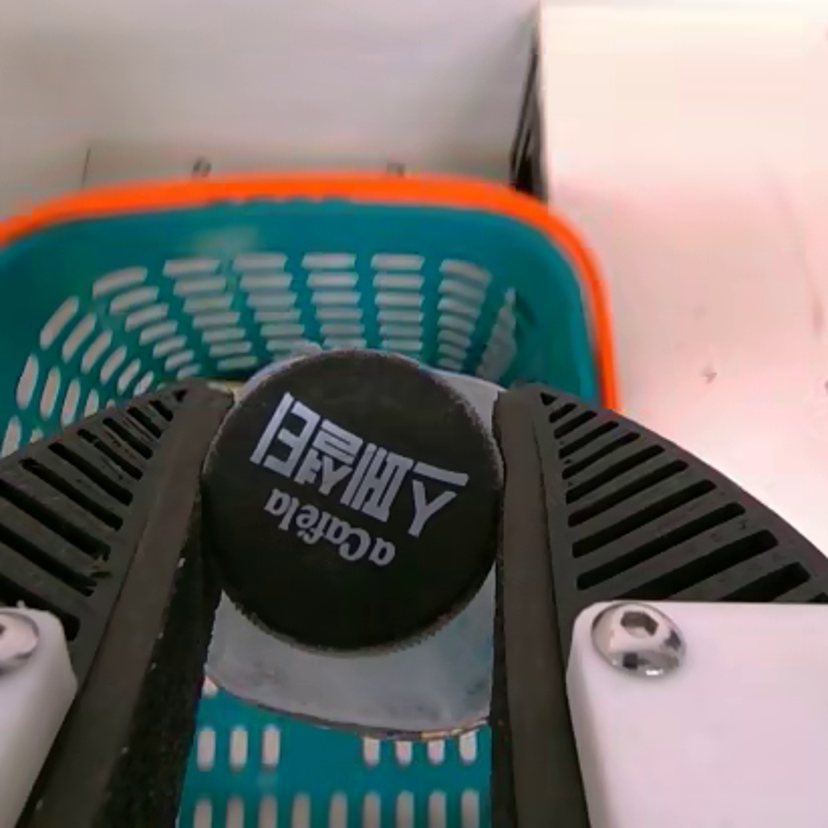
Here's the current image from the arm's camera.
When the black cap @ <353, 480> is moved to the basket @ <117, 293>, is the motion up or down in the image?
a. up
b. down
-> a
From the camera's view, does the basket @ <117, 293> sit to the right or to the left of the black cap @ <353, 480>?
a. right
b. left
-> b
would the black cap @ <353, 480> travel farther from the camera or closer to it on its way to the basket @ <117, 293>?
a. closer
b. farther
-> b
